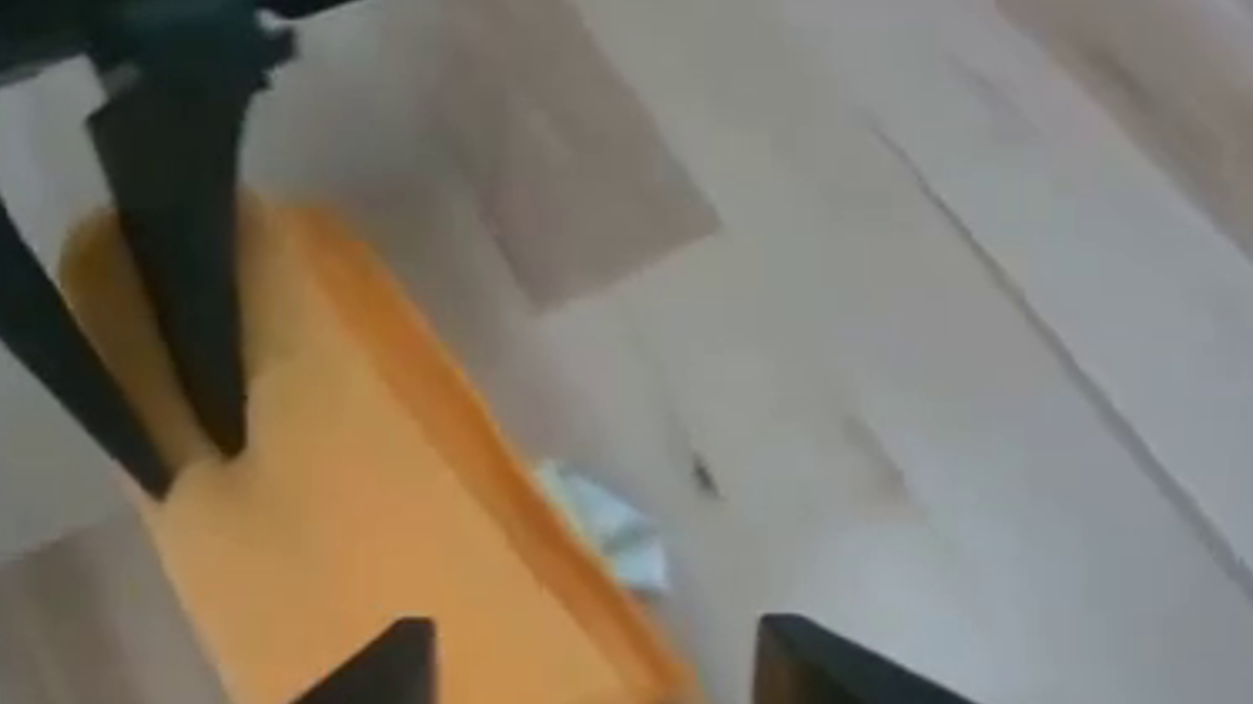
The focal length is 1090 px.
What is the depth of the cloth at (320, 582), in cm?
21.1
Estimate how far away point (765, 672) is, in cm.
10.3
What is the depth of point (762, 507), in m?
0.208
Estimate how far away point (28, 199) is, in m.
0.266
